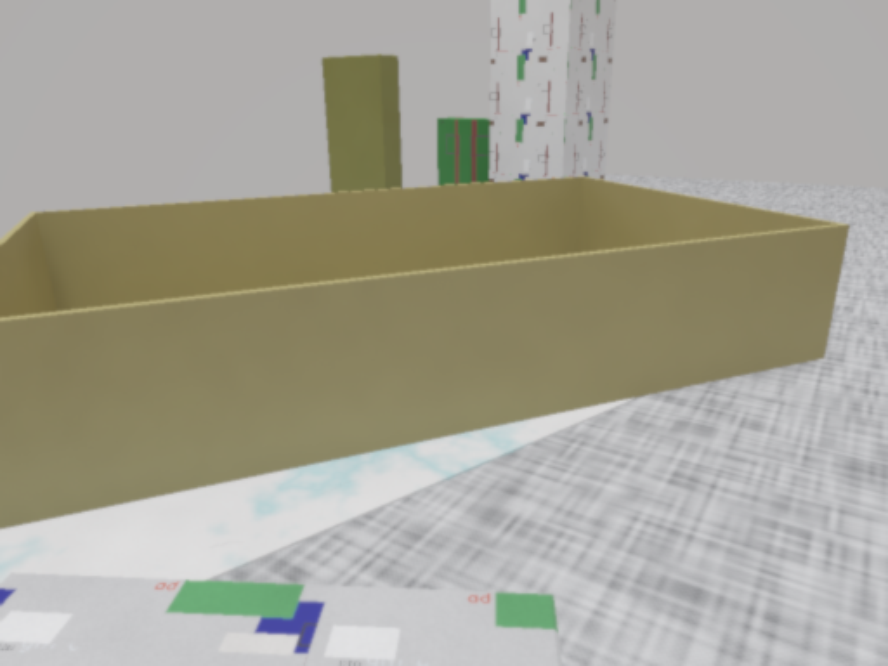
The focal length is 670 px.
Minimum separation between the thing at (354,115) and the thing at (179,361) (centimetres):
11.9 cm
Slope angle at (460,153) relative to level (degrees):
90 deg
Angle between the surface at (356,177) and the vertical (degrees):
0 deg
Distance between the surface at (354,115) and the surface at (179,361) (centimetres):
38.3 cm
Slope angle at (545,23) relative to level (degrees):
90 deg
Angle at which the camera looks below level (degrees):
20 deg
